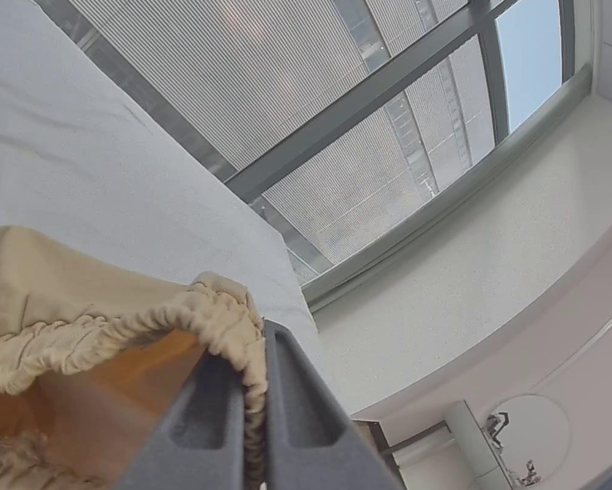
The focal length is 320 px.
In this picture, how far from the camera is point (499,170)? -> Roughly 2.00m.
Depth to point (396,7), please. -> I'd estimate 1.19m.
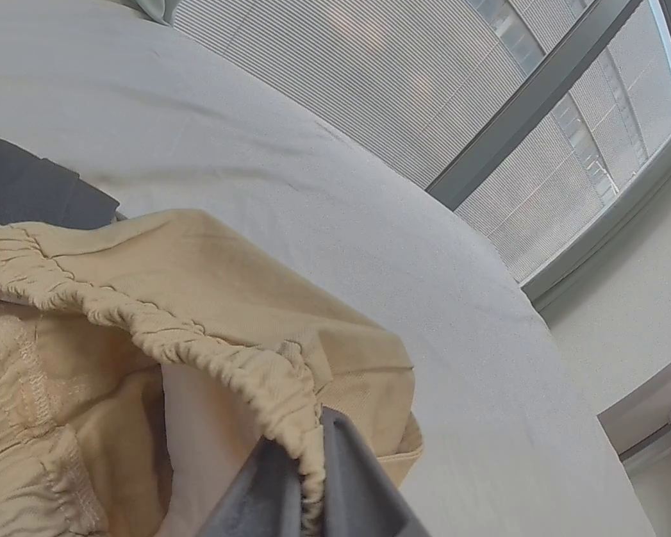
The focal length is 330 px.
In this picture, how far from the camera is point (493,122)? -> Roughly 1.30m.
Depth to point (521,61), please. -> I'd estimate 1.14m.
